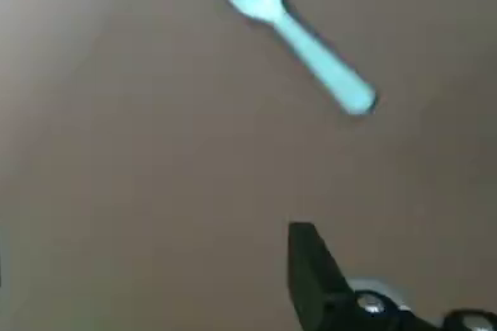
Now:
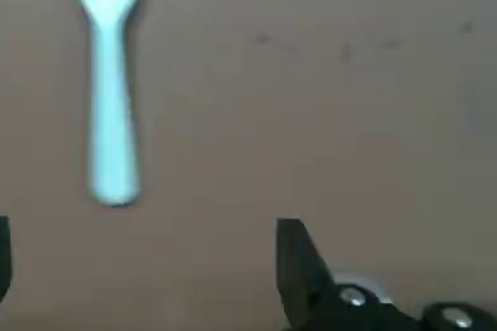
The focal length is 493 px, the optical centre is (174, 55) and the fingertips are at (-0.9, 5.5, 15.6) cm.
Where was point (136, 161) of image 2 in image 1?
[359, 79]
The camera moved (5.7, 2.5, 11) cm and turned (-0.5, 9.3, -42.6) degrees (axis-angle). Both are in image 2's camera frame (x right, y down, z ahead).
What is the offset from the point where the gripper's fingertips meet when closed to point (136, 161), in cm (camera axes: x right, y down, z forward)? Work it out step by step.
In image 1: (359, 79)
Lens distortion: small
Corrected for the turn = (359, 79) rotated by (0.5, -9.3, 42.6) degrees = (219, 161)
Disparity in x = 219 - 136 = 83 px
Pixels from centre = 219 - 174 = 45 px
Depth = (focal length × move right - pixels from centre × move ahead) / disparity = (493 × 5.7 - 45 × 11) / 83 = (2810.1 - 495) / 83 = 2315.1 / 83 = 27.9 cm
Right of the camera = (x - centre x) × depth / focal length = (136 - 174) × 27.9 / 493 = -2.2 cm
Down from the camera = (y - centre y) × depth / focal length = (161 - 55) × 27.9 / 493 = 6.0 cm
Offset = (right, down, depth) - fingertips = (-2.2, 6.0, 27.9) - (-0.9, 5.5, 15.6) = (-1.3, 0.5, 12.3) cm
Would closing now pinch that exact spot? no
